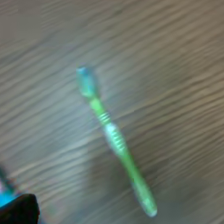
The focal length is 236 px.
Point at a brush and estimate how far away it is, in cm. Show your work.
Location: (116, 142)
Edges: (79, 67), (152, 216)
Size in pixels = √((152 - 79)² + (216 - 67)²) = 166 px
Actual size ≈ 19.1 cm
Distance from the camera = focal length · actual size / size in pixels = 236 · 19.1 / 166 = 27.2 cm
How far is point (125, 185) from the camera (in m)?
0.271
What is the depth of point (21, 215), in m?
0.086
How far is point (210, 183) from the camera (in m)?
0.281
